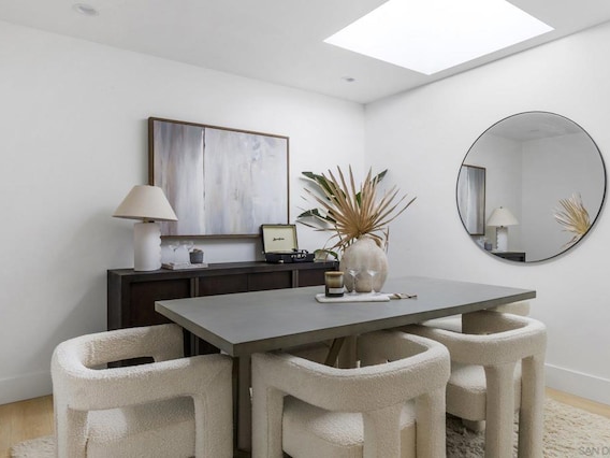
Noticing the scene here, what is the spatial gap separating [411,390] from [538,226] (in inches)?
94.2

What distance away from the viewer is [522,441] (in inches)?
68.1

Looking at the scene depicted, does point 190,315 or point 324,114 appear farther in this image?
point 324,114

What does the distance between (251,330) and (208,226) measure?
90.2 inches

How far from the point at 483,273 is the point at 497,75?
1.61 m

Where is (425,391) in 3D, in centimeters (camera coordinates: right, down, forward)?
(38, 51, 131)

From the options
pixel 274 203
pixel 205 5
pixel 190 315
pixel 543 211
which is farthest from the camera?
pixel 274 203

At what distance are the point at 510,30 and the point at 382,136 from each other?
5.20 ft

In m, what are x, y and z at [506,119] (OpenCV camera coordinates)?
(1.60, -0.87, 3.33)

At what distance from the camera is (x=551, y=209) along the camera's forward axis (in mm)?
3050

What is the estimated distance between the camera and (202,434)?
137cm

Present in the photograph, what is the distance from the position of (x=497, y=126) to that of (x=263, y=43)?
1.96 meters

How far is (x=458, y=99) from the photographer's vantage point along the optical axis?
3693 mm

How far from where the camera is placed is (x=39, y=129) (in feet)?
9.69

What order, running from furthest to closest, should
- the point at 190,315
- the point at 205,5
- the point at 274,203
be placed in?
1. the point at 274,203
2. the point at 205,5
3. the point at 190,315

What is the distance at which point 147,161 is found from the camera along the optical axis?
11.0ft

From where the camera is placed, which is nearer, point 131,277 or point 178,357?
point 178,357

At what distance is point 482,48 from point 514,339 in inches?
103

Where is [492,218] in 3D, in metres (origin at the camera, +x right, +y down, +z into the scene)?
(1.54, -0.08, 3.43)

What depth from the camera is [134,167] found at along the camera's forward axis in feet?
10.9

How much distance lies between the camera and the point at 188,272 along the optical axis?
10.0 feet

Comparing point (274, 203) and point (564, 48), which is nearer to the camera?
point (564, 48)

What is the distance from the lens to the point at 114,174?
3.23 m
